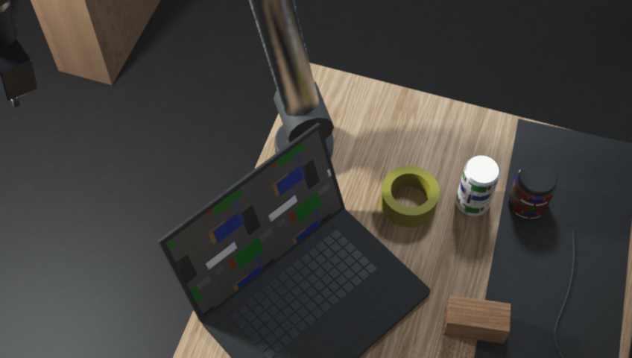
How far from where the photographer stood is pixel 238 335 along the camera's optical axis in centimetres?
152.2

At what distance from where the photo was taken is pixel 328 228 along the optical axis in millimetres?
1636

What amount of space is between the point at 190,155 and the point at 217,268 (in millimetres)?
1013

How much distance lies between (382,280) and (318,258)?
0.413 ft

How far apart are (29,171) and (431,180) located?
130.4 cm

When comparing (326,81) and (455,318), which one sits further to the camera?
(326,81)

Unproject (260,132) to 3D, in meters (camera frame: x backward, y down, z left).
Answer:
(-2.515, -0.137, 0.163)

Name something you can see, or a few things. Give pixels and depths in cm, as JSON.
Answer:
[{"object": "jar", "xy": [533, 189], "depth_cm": 158.2}, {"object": "block", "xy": [477, 319], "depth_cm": 149.0}]

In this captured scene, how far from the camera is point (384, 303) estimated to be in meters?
1.55

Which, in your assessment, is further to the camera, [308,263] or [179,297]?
[179,297]

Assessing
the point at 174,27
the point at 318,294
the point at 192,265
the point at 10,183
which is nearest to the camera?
the point at 192,265

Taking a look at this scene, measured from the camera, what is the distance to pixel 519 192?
1.61m

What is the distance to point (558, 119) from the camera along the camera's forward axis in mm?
2542

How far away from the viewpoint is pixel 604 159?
1734 millimetres

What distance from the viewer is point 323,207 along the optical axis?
161.6 centimetres

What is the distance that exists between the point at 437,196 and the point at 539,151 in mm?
266

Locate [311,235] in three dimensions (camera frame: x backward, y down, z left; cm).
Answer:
(-162.9, 10.7, 0.8)

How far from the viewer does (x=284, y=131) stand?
1.73m
